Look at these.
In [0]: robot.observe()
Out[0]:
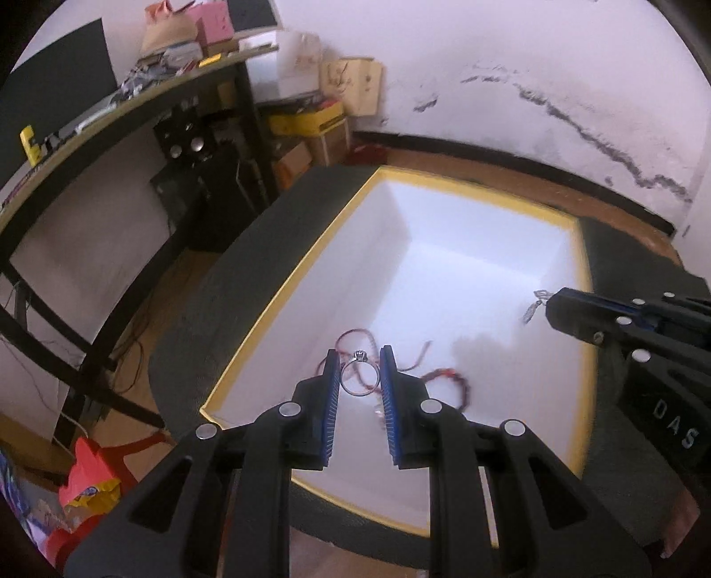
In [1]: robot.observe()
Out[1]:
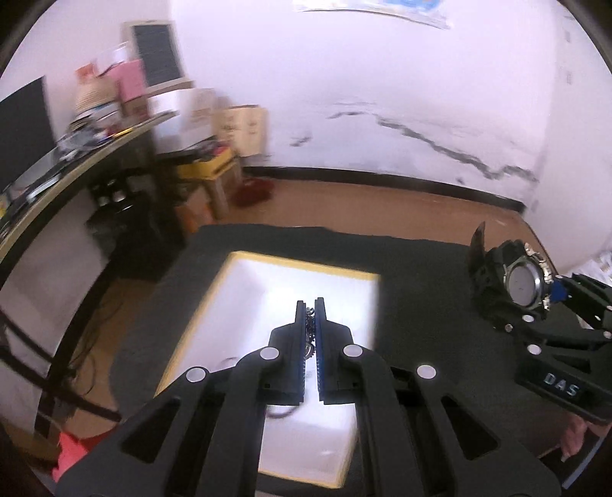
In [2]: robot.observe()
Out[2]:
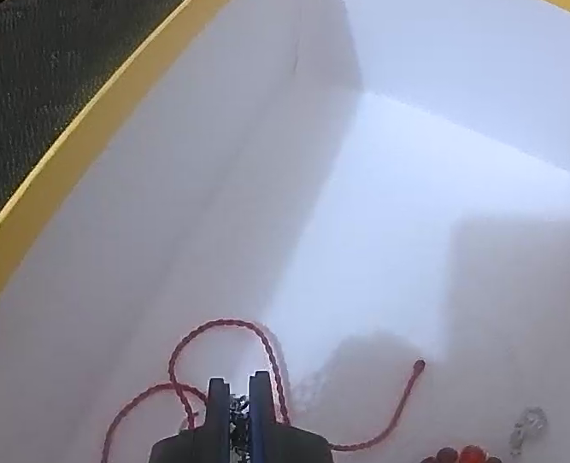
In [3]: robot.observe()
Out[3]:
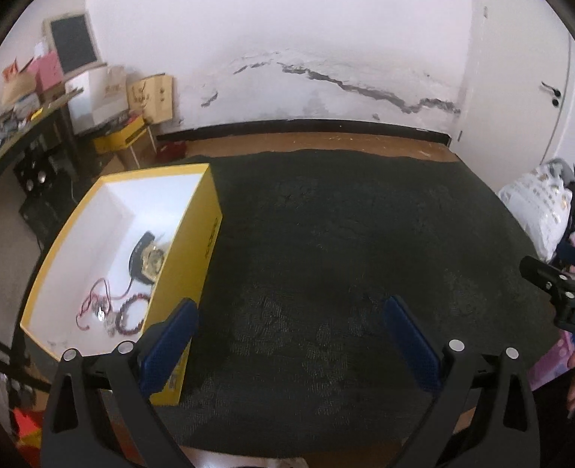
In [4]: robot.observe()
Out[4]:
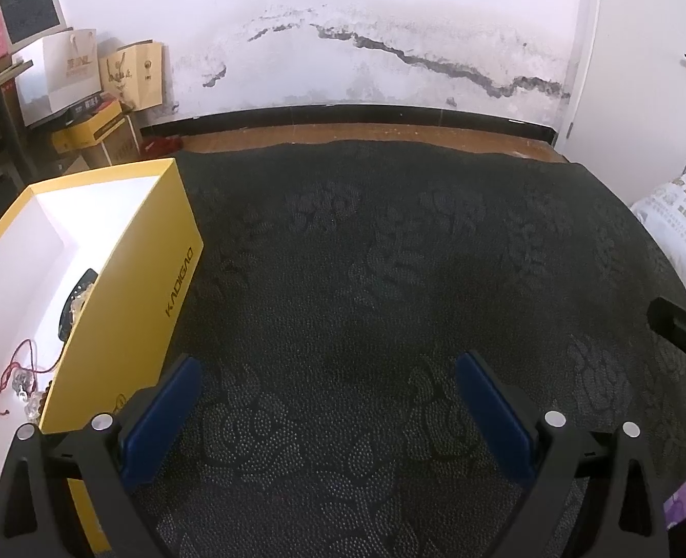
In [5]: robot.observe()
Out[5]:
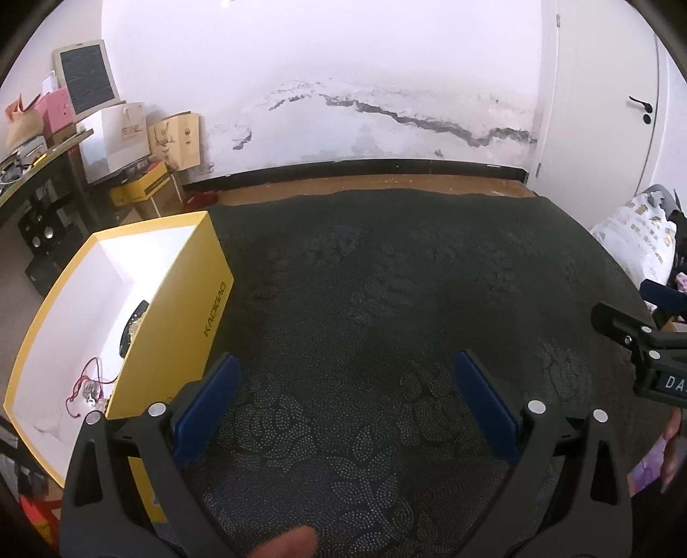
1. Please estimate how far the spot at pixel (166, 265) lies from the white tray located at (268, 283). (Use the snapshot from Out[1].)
Approx. 908 millimetres.
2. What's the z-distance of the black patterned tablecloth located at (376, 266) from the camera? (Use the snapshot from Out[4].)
Approx. 302 millimetres.
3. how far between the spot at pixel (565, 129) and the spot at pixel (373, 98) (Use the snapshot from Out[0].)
Approx. 1108 millimetres.
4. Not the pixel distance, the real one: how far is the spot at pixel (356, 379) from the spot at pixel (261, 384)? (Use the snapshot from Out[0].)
Approx. 96 millimetres.
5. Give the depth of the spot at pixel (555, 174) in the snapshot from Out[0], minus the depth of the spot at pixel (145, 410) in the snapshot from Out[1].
1160 millimetres.
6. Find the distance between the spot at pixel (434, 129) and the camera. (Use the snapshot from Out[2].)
Approx. 270 millimetres.
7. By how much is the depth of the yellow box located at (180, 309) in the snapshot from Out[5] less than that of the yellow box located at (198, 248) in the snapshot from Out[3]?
82 millimetres.
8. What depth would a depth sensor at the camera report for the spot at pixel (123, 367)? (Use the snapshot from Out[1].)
Approx. 320 millimetres.
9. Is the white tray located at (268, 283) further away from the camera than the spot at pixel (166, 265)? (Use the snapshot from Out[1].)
No.
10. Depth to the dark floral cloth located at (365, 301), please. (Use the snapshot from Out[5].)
Approx. 302 millimetres.
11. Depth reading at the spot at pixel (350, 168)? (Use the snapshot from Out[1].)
Approx. 1611 millimetres.
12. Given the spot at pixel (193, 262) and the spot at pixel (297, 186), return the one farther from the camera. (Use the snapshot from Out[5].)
The spot at pixel (297, 186).
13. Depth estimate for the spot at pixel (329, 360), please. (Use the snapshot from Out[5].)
Approx. 250 millimetres.
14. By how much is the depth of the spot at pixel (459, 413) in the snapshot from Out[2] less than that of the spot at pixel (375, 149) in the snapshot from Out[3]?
1272 millimetres.
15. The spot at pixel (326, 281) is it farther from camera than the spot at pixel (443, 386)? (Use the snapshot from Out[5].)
Yes.
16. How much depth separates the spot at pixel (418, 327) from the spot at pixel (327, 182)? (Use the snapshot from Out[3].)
Approx. 374 millimetres.
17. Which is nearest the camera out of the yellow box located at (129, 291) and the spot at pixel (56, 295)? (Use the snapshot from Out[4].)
The yellow box located at (129, 291).
